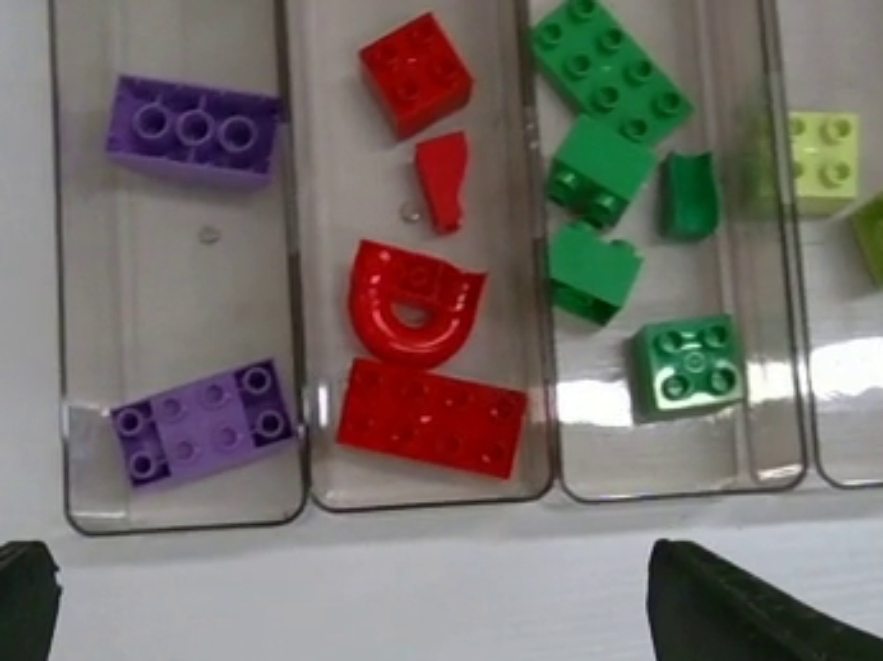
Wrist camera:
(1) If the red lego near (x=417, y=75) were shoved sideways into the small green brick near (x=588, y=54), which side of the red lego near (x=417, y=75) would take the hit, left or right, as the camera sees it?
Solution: Right
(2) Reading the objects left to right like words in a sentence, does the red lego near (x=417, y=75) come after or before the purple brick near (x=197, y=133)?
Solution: After
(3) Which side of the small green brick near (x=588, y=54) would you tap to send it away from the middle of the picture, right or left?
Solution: Left
